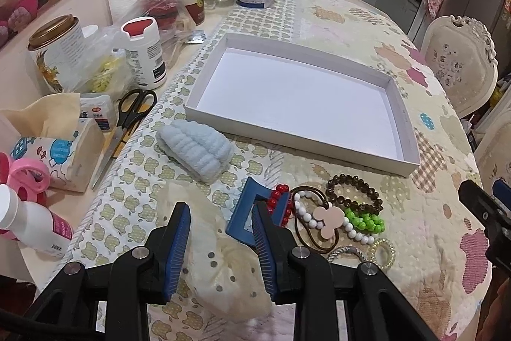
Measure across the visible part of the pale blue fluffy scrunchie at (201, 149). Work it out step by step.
Actual span: about 8.2 cm
Edges: (170, 123), (225, 170)
Span in pixels = sqrt((225 - 170)^2 + (170 - 123)^2) = 72 px
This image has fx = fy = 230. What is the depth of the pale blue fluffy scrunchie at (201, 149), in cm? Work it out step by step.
Depth = focal length * actual span / span in pixels = 230 * 8.2 / 72 = 26.2 cm
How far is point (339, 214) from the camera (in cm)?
21.8
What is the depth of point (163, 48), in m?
0.384
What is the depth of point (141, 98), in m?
0.326
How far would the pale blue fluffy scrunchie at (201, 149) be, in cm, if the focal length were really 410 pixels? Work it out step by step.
Depth = focal length * actual span / span in pixels = 410 * 8.2 / 72 = 46.7 cm
